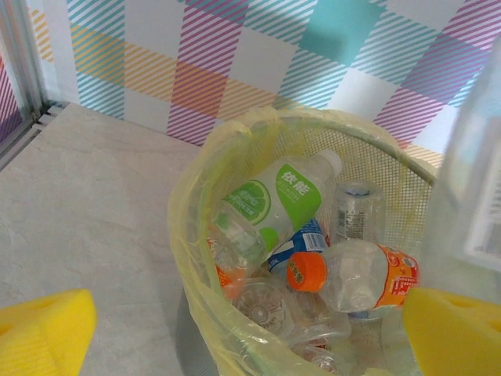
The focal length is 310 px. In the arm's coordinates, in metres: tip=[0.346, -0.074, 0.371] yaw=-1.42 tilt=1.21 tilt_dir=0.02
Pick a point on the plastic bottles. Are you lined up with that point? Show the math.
Plastic bottles: at (344, 278)
Where the gripper would land if lowered vertically: below the image
Error right in the image ≈ 0.116 m
Error up in the image ≈ 0.074 m
Image right, in the arm's axes = (cos(yaw), sin(yaw)) = (cos(-1.42), sin(-1.42)) = (0.150, -0.989)
Image up, in the arm's axes = (-sin(yaw), cos(yaw)) = (0.989, 0.150)
Move = error right × image right + error up × image up = 0.116 × (0.150, -0.989) + 0.074 × (0.989, 0.150) = (0.091, -0.104) m
Goal = tip + move = (0.346, -0.074) + (0.091, -0.104) = (0.437, -0.178) m
Distance to move = √(0.091² + (-0.104)²) = 0.138 m
Lined up (within 0.02 m)? 0.138 ≥ 0.02, so no
